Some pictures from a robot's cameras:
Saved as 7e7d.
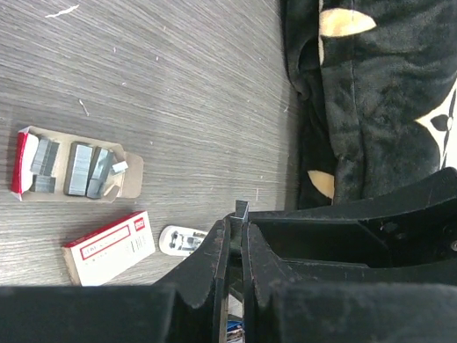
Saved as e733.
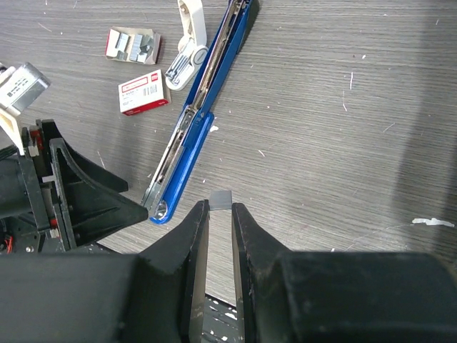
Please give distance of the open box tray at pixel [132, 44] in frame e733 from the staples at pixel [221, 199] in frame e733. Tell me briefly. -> roughly 31.0 centimeters
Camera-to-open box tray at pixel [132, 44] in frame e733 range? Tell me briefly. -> That's 37.1 centimeters.
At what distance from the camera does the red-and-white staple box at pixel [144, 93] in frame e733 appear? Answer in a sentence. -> The camera is 34.8 centimeters from the red-and-white staple box at pixel [144, 93] in frame e733.
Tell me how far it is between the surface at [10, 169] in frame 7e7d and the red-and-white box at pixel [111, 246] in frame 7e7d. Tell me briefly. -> About 8.6 centimeters.
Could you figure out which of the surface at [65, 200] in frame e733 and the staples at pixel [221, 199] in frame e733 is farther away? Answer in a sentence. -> The farther one is the surface at [65, 200] in frame e733.
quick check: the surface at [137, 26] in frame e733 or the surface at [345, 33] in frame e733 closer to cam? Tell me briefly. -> Looks like the surface at [345, 33] in frame e733.
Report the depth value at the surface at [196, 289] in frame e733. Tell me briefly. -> Looks like 7.7 centimeters.
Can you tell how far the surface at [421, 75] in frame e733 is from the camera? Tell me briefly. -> That's 25.3 centimeters.
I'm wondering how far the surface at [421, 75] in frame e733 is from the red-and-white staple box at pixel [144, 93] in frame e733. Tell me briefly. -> My estimate is 29.4 centimeters.
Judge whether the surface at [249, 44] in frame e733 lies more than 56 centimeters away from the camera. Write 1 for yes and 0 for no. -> 0
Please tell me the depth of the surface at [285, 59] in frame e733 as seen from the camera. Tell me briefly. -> Maybe 30.0 centimeters.
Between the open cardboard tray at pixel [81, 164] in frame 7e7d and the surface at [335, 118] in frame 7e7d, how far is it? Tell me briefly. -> It's about 34.5 centimeters.
